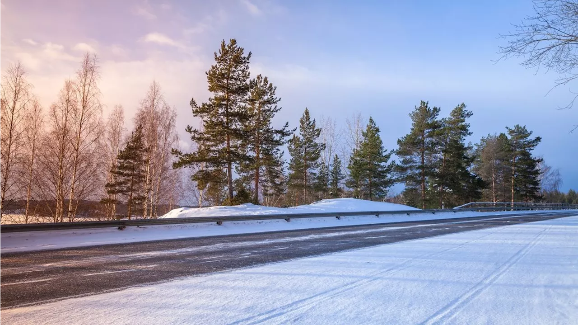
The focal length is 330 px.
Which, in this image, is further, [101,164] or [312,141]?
[312,141]

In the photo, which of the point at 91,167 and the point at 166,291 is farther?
the point at 91,167

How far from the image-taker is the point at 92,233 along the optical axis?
12648 mm

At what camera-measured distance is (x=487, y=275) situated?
5.63 meters

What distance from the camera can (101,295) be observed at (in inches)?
179

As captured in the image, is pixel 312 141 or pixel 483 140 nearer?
pixel 312 141

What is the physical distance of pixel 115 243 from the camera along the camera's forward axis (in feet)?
35.5

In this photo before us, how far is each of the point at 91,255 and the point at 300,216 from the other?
1313cm

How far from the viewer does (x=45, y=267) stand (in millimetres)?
6801

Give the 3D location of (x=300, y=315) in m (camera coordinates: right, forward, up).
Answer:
(0.13, 3.65, -1.69)

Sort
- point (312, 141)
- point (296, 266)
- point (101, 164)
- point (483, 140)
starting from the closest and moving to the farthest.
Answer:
point (296, 266), point (101, 164), point (312, 141), point (483, 140)

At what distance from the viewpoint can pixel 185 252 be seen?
28.5 feet

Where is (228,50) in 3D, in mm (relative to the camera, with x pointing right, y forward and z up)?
(-5291, 28797, 9717)

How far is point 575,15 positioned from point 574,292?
4860 mm

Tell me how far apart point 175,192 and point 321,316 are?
40339mm

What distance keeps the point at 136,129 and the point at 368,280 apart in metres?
30.0

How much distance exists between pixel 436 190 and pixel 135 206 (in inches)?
1523

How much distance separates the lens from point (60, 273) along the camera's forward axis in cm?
617

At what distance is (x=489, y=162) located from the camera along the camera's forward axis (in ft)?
183

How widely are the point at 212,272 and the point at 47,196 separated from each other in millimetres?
24032

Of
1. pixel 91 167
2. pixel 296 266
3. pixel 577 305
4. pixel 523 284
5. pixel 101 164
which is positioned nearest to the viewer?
pixel 577 305

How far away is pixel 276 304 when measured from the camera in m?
4.01

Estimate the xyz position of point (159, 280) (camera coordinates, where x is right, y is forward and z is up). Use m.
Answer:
(-2.12, 5.39, -1.93)
